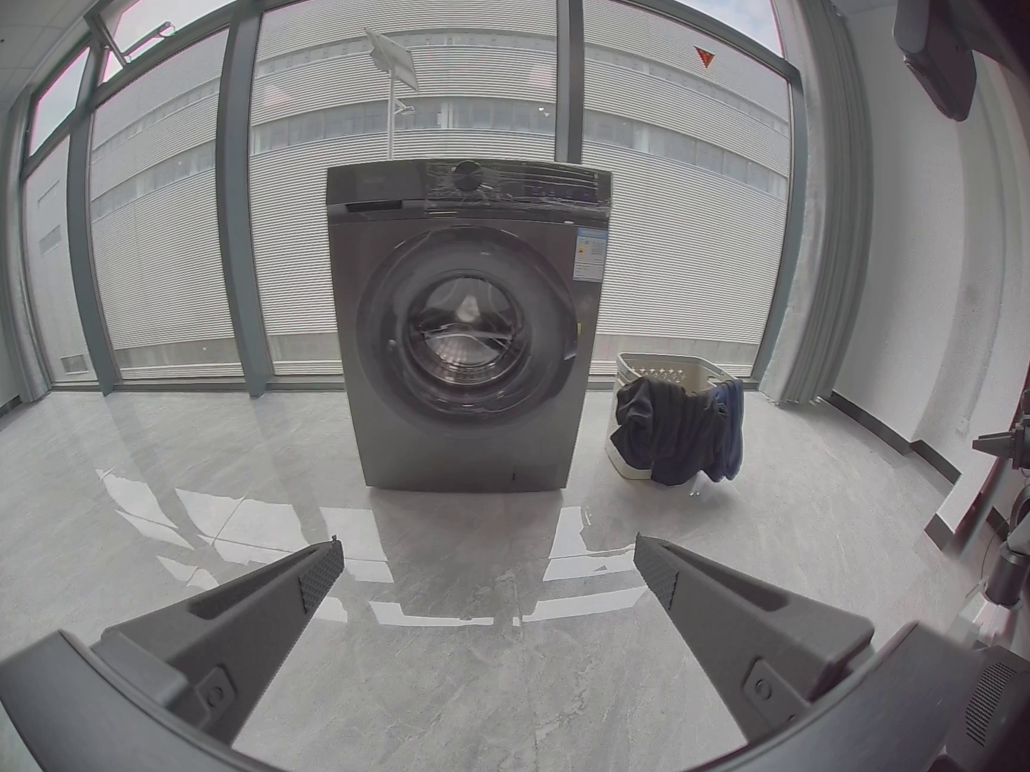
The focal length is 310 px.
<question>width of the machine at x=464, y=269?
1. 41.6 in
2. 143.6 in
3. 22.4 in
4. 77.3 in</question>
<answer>3</answer>
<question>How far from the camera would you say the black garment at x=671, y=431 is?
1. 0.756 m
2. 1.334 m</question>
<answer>1</answer>
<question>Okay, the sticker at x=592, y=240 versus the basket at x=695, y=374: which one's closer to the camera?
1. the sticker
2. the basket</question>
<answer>1</answer>
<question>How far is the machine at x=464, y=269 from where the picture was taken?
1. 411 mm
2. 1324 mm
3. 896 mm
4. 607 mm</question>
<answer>4</answer>
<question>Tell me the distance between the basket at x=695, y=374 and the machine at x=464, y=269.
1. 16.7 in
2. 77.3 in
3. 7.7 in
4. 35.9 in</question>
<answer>4</answer>
